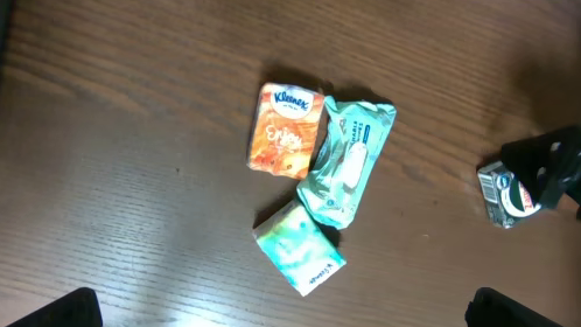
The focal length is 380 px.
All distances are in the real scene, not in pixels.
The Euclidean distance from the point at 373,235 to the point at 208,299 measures 0.174 m.
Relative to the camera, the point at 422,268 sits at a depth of 0.399 m.
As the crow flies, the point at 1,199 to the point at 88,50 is 0.141 m.
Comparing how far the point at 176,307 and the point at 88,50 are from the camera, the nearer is the point at 88,50.
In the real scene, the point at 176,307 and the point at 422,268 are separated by 0.253 m, point to point.
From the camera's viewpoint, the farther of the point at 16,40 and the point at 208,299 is the point at 208,299.
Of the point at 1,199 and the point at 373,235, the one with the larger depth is the point at 373,235.
